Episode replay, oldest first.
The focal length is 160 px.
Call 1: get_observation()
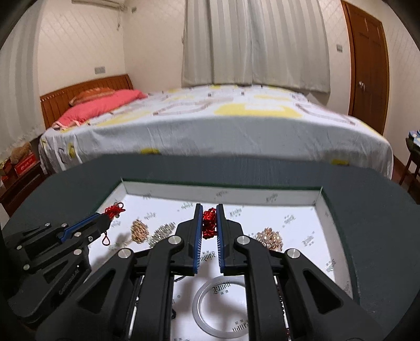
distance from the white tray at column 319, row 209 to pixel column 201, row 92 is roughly 44.7 inches
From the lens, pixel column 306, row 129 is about 13.7 inches away.
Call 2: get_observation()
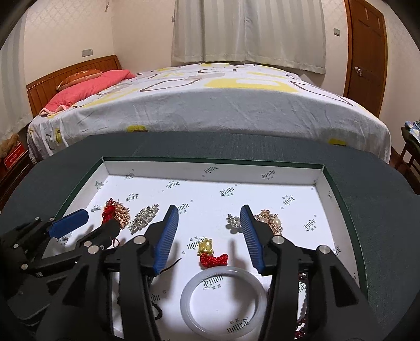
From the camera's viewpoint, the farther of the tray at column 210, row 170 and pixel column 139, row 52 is pixel column 139, row 52.
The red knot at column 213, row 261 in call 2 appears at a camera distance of 4.7 inches.
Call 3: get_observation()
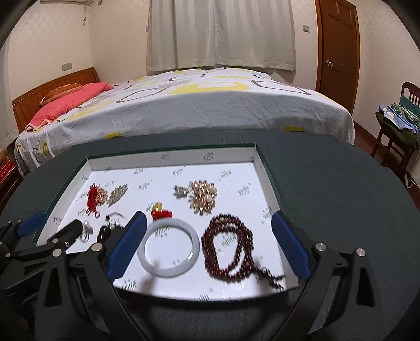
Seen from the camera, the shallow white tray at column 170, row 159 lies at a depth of 10.2 inches.
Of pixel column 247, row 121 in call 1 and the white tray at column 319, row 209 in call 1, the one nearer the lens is the white tray at column 319, row 209 in call 1.
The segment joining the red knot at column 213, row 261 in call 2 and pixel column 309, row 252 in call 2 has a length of 3.2 inches.
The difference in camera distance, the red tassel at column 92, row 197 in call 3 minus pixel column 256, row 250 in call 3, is 2.1 inches.
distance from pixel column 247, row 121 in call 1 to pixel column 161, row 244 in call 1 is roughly 14.7 inches
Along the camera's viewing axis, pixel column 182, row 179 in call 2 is 8.5 inches out.
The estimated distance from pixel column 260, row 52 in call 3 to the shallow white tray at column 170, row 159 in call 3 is 66.2 inches.
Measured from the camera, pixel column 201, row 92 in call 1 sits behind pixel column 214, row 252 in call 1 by 37.0 inches.
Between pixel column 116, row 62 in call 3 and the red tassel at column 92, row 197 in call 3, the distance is 82.5 inches.
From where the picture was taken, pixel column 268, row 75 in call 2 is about 25.5 inches away.
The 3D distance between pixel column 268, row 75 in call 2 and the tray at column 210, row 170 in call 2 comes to 27.6 inches.
